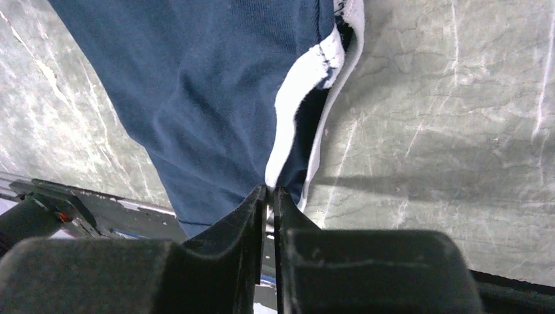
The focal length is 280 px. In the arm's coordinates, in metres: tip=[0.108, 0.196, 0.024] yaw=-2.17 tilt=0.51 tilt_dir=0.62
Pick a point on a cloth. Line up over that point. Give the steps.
Cloth: at (211, 67)
Where the gripper would land: (285, 173)
Gap right in the image: about -0.030 m
Gap up in the image: about 0.060 m
Image right, in the arm's axes = (cos(yaw), sin(yaw)) = (cos(-2.17), sin(-2.17)) = (-0.564, -0.826)
Image up, in the arm's axes = (-sin(yaw), cos(yaw)) = (0.826, -0.564)
Move = gap right * image right + gap up * image up = -0.030 * (-0.564, -0.826) + 0.060 * (0.826, -0.564) = (0.066, -0.009) m
Goal = tip + move = (0.108, 0.196) + (0.066, -0.009) = (0.174, 0.187) m
Length of the move = sqrt(0.066^2 + (-0.009)^2) = 0.067 m
Lined up already (within 0.02 m)? 0.067 >= 0.02, so no
